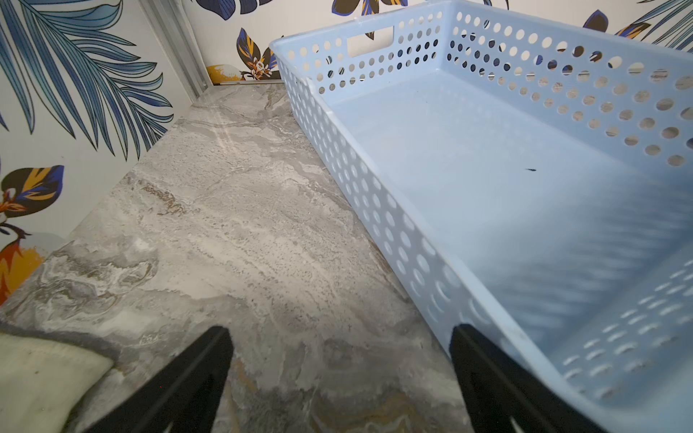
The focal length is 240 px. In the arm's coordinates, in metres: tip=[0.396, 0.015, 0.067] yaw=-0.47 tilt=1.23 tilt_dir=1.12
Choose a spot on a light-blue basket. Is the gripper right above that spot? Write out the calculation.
Light-blue basket: at (501, 137)
Spot straight below the gripper: (347, 373)
Offset right in the image ~ 0.171 m
Offset up in the image ~ 0.197 m
Image right, in the arm's axes = (cos(yaw), sin(yaw)) = (cos(-0.47), sin(-0.47)) = (0.892, -0.453)
Image up, in the arm's axes = (-sin(yaw), cos(yaw)) = (0.453, 0.892)
Move = offset right * image right + offset up * image up = 0.171 * (0.892, -0.453) + 0.197 * (0.453, 0.892) = (0.242, 0.098) m
New position = tip + move = (0.396, 0.015) + (0.242, 0.098) = (0.638, 0.113) m
Length of the move = sqrt(0.242**2 + 0.098**2) = 0.261 m
Lined up (within 0.02 m)? 0.261 >= 0.02, so no
